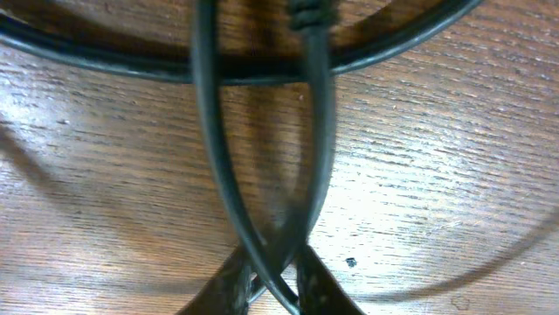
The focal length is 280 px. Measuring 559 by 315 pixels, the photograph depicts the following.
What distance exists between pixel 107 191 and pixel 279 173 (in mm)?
50

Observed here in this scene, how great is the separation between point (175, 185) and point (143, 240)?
0.025 m

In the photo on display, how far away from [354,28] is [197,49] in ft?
0.118

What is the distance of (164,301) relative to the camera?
0.349ft

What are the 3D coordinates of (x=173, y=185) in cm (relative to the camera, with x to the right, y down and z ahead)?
(-3.1, 0.8, 8.3)

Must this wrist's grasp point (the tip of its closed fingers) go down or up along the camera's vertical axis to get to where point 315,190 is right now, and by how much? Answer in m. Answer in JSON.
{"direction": "up", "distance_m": 0.024}

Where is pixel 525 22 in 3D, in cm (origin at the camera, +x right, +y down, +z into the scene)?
(5.8, -3.2, 6.6)

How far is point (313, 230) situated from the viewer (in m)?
0.093

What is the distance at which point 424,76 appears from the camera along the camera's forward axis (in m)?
0.071

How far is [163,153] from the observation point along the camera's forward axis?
7.8 centimetres

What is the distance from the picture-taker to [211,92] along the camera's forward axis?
0.067 meters

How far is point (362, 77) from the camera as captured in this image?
70 mm

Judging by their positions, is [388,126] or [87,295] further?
[87,295]

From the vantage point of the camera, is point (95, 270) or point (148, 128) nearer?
point (148, 128)

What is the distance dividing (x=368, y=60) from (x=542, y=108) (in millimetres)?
53

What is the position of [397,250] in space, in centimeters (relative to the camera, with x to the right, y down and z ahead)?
(4.2, 3.3, 10.0)

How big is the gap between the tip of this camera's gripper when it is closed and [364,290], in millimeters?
40

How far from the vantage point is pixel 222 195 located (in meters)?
0.079

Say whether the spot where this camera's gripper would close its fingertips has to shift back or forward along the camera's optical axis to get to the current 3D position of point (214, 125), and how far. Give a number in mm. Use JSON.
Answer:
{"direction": "back", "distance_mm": 24}

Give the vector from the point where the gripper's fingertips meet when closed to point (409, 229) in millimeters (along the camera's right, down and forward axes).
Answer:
(45, -10, 0)

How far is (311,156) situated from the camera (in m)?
0.080

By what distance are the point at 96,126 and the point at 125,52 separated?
0.022 meters

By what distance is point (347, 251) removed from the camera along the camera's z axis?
9.9 centimetres

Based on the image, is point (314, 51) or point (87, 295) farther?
point (87, 295)
